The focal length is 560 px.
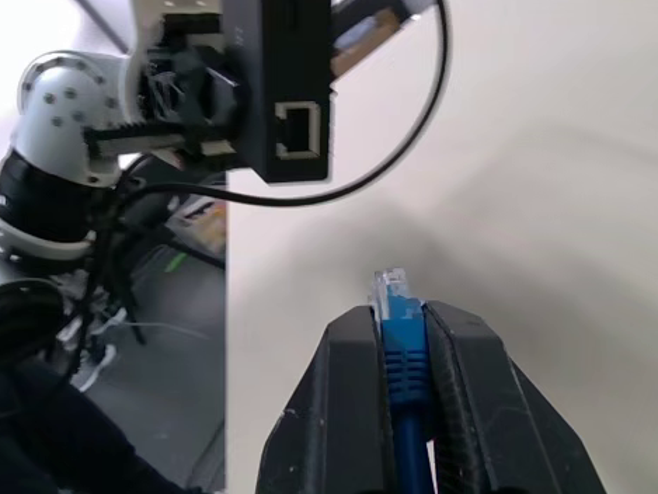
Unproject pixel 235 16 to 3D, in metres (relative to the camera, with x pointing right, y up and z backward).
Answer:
(-0.028, 0.069, -0.168)

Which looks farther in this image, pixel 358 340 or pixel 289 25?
pixel 289 25

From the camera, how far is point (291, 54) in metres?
0.150

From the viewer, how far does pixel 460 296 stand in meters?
0.303

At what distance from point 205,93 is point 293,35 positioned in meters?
0.040

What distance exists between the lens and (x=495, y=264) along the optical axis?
305 mm

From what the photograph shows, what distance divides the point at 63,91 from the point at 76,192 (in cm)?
5.6

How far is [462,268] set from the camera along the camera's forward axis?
317mm

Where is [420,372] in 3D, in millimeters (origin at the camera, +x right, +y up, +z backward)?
(14, -19, -81)

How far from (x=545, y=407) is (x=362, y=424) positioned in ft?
0.076

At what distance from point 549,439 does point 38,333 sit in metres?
0.337

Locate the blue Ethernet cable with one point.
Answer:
[401, 372]

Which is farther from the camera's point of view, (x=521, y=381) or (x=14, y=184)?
(x=14, y=184)

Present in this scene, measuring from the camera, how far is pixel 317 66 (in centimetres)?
15.3

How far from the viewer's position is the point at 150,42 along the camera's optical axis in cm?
22.3

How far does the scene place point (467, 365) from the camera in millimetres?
71

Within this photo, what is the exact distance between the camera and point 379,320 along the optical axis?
0.090m

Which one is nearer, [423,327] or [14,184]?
[423,327]
